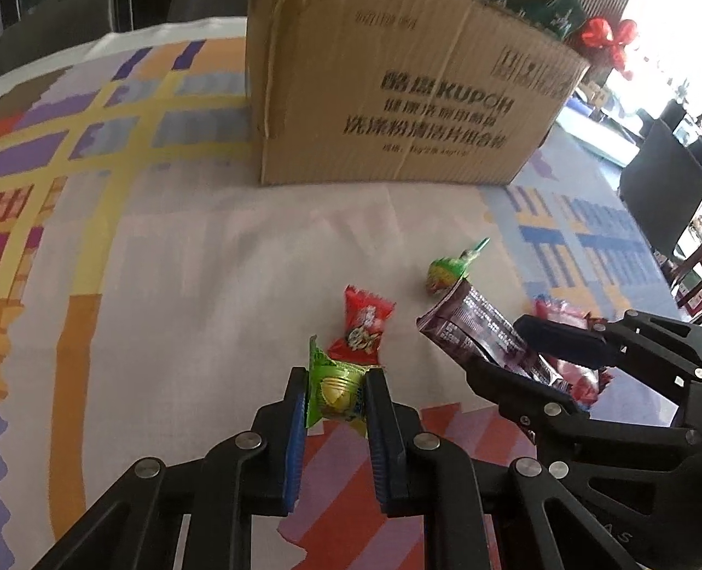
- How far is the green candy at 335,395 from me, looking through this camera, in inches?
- 4.3 in
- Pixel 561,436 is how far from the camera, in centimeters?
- 8.9 cm
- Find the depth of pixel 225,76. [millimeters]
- 306 mm
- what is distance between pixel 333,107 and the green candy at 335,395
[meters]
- 0.154 m
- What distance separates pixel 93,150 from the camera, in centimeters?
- 21.2 cm
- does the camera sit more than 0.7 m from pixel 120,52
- No
